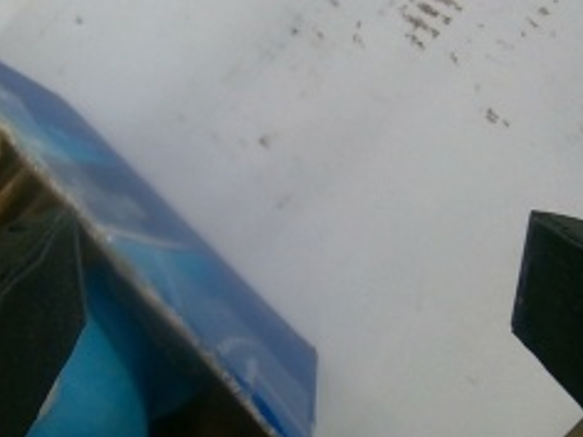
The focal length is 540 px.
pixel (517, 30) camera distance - 13.7 inches
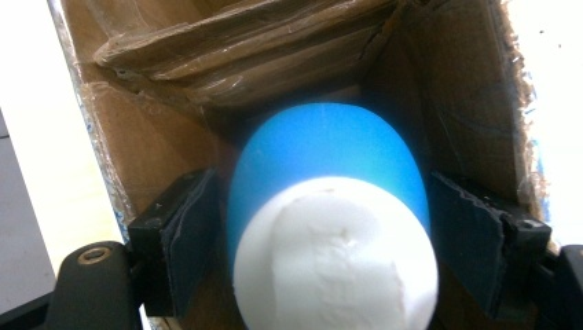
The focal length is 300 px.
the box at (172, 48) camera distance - 3.5 inches
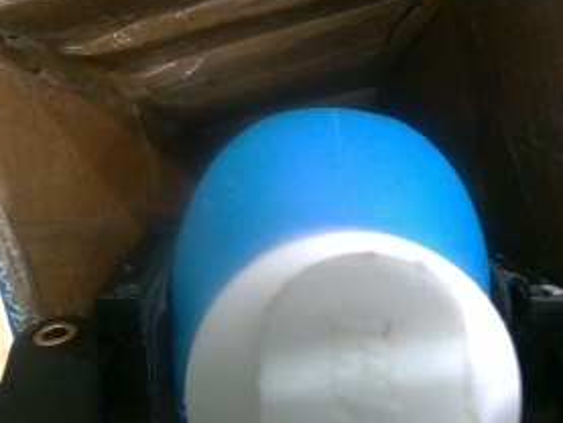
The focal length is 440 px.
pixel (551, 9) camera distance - 3.1 inches
